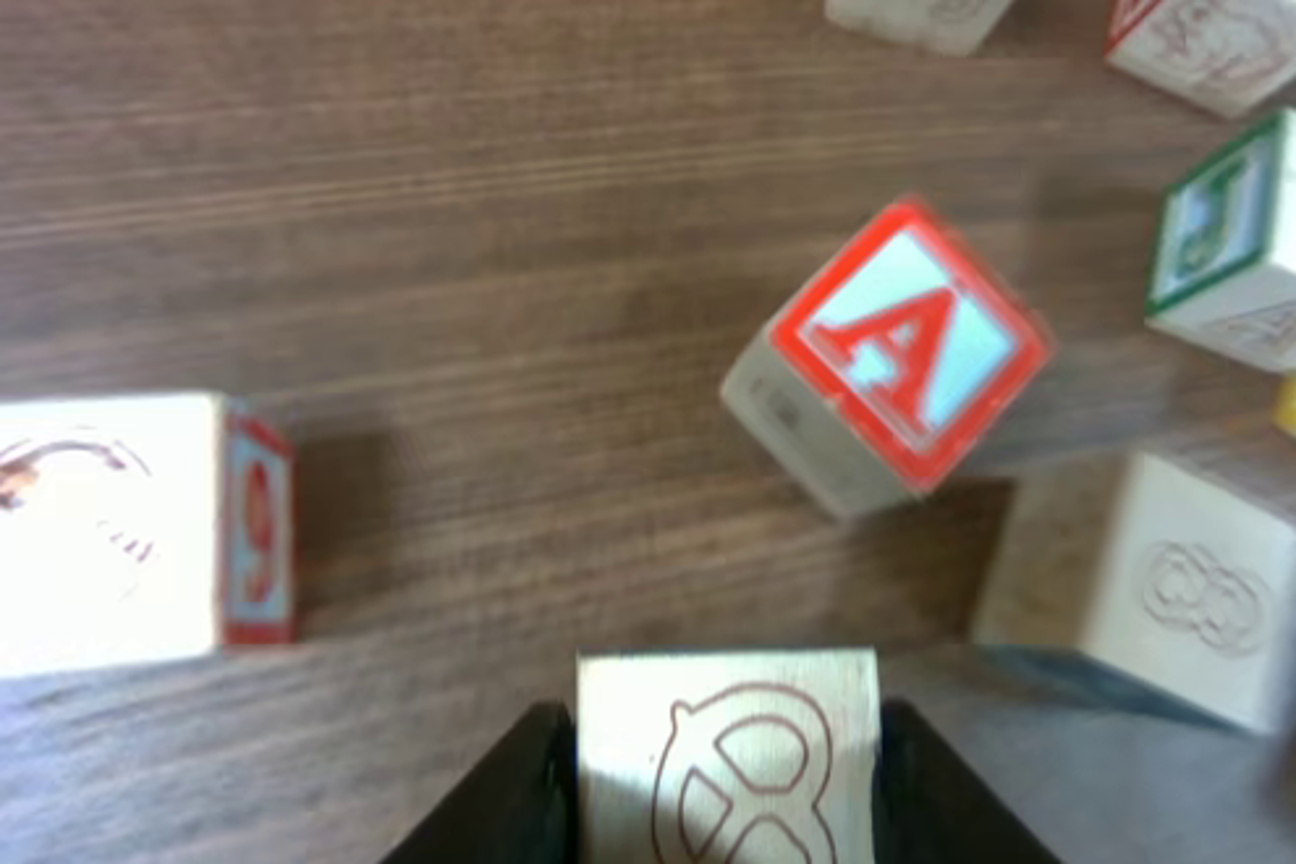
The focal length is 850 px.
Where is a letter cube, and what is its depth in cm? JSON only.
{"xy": [901, 349], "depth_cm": 10.7}
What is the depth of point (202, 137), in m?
0.132
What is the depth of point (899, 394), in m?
0.106
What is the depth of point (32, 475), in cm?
8.7
